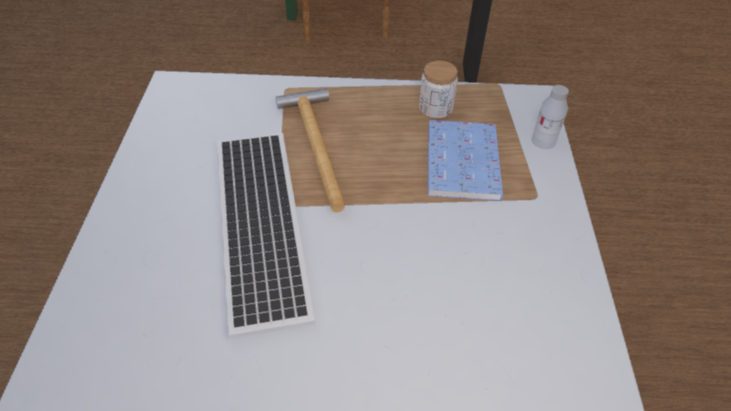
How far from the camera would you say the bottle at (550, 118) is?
110.4 cm from the camera.
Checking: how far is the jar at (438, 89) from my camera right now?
Its depth is about 115.5 cm.
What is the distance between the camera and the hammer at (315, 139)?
Close to 113.0 cm.
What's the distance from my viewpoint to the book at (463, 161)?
The depth is 110.9 cm.
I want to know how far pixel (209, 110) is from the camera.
That's 122.4 cm.
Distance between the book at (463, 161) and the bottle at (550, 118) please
Approximately 18.2 cm.
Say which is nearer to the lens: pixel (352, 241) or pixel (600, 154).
Pixel (352, 241) is closer to the camera.
